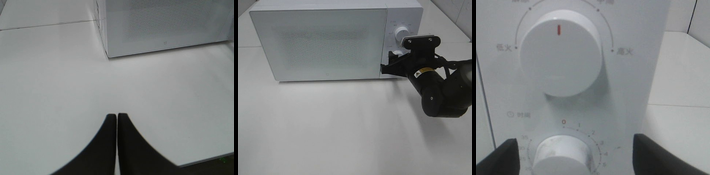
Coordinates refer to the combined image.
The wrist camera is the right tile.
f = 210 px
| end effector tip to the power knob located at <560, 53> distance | 2 inches. |
